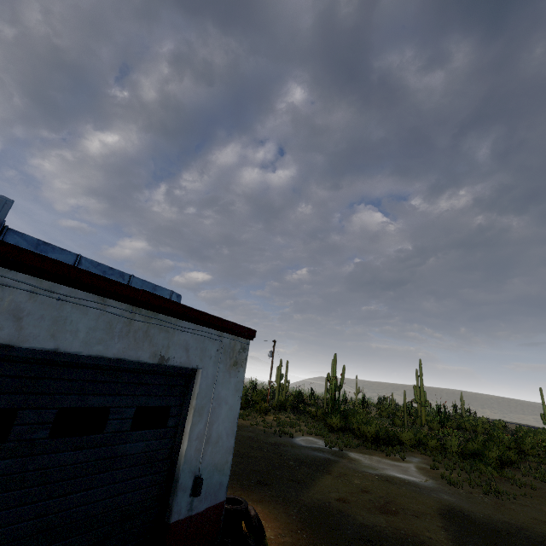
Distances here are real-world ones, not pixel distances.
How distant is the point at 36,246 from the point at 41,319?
168cm

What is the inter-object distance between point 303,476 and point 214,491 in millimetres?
7773

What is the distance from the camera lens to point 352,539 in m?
6.84

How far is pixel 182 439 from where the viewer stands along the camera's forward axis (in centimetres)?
488

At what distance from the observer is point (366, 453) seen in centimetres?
1823

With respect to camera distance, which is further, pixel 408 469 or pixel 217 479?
pixel 408 469

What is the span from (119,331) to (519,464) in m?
28.8

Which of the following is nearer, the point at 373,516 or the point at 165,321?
the point at 165,321

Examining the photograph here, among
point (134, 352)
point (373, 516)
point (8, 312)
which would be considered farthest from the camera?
point (373, 516)

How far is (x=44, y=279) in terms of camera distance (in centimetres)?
329

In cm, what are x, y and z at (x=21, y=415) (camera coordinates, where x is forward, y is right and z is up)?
(317, -291, -165)

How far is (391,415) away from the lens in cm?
6594

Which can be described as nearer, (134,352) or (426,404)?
(134,352)

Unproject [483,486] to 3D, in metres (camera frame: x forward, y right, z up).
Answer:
(12.66, 9.75, -9.91)

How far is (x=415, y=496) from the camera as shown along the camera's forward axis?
10.7 m

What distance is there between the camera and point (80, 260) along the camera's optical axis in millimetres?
4770

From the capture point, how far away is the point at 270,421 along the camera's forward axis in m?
26.2

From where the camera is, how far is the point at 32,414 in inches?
128

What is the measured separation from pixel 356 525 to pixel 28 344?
9299 millimetres

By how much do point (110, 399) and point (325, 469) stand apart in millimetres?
12468

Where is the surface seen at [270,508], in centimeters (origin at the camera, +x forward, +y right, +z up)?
(777, -9, -669)

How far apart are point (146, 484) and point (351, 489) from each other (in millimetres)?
9618

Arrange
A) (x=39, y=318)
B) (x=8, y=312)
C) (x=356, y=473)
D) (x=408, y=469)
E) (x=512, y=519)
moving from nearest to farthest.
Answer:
(x=8, y=312) → (x=39, y=318) → (x=512, y=519) → (x=356, y=473) → (x=408, y=469)
